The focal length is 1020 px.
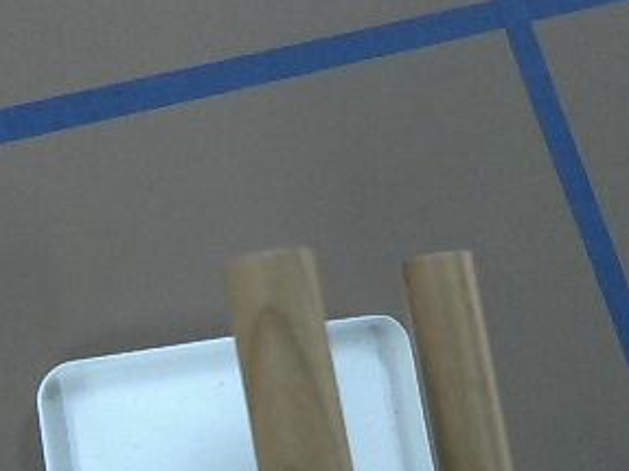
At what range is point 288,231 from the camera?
30.4cm

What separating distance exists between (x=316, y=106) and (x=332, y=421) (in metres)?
0.173

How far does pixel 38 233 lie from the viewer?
0.285 meters

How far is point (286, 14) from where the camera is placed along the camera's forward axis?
0.320 m

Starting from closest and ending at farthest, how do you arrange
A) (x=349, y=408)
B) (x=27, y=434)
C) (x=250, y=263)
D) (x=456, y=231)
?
(x=250, y=263) < (x=27, y=434) < (x=349, y=408) < (x=456, y=231)

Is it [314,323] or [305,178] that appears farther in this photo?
[305,178]

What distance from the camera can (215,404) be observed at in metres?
0.284

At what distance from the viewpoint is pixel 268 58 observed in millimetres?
315

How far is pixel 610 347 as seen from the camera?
1.062 feet

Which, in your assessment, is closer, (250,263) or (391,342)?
(250,263)

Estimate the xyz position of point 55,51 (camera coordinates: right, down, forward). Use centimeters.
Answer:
(-7.5, -5.3, 29.8)

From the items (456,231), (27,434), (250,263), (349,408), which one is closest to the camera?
(250,263)

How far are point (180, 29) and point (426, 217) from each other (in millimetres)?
94

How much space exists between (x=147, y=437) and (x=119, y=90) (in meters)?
0.101

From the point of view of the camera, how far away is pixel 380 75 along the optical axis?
324 mm

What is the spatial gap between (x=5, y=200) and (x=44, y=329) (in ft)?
0.125

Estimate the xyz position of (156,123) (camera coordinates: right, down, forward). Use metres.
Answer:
(-0.046, -0.033, 0.301)

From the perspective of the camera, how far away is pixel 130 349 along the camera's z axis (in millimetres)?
284

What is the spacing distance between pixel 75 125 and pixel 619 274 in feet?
0.579

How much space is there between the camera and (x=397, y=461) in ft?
0.967

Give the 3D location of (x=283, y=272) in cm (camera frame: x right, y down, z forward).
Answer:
(-0.5, 0.6, 15.8)

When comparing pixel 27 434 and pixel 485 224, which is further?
pixel 485 224

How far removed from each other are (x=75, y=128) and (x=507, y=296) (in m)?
0.140
